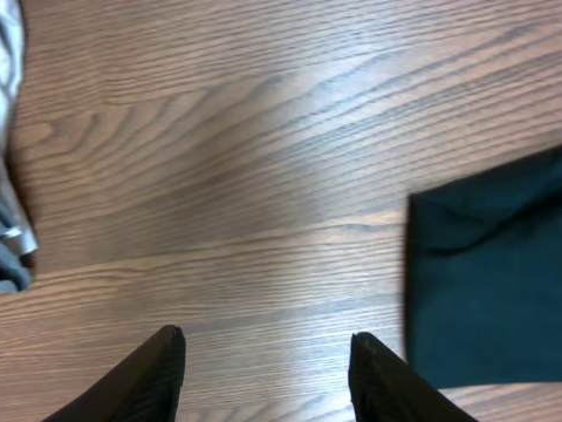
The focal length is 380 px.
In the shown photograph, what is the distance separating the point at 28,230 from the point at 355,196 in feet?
0.884

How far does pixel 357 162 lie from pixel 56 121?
0.241 meters

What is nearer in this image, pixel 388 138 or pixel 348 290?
pixel 388 138

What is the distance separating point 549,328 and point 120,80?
40.0 centimetres

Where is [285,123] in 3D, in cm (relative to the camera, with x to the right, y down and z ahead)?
(0.3, -6.8, 29.6)

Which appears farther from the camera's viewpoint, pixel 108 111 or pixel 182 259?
pixel 182 259

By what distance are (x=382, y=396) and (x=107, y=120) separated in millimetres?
294

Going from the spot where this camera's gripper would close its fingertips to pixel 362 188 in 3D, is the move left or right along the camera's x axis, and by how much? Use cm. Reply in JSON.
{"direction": "right", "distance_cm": 6.9}

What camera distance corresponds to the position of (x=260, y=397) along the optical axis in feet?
1.155

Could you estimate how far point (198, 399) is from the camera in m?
0.353

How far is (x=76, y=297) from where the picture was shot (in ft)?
1.082

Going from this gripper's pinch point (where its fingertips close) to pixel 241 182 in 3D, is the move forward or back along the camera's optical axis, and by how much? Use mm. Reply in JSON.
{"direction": "forward", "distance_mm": 212}

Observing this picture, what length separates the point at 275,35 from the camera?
282mm

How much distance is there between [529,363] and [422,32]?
0.286 meters

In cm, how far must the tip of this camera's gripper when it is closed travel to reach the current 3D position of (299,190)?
22.0

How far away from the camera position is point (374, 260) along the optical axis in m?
0.321

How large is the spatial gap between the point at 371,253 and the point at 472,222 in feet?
0.267

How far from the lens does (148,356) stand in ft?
0.242

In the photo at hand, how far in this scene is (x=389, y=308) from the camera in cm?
33.1

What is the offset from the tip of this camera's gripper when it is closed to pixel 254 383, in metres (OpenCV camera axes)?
(-0.021, 0.125, 0.254)

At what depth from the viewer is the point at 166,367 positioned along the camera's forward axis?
3.18 inches

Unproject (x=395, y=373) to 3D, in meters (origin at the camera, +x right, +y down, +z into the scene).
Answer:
(0.021, 0.030, 0.071)

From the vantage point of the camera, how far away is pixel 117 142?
0.299 meters

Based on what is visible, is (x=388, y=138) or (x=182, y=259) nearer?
(x=388, y=138)

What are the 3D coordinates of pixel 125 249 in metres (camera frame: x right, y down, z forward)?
(-0.132, 0.032, 0.320)
